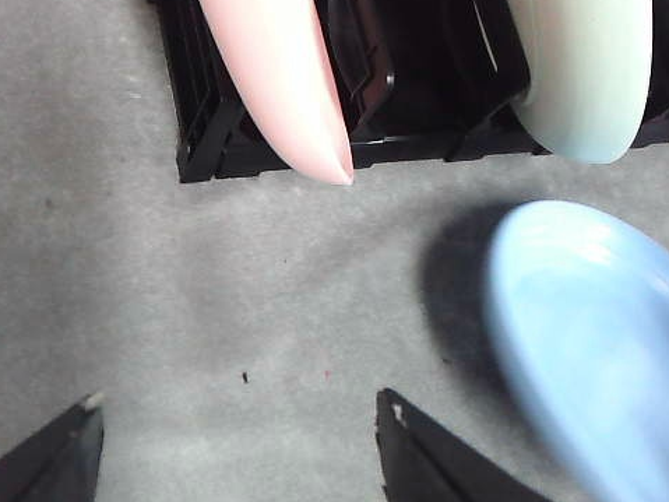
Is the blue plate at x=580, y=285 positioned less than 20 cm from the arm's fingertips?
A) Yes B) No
B
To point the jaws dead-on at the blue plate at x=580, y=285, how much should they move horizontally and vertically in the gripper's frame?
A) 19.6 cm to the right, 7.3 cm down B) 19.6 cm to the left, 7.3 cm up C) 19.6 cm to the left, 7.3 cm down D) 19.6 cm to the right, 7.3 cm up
A
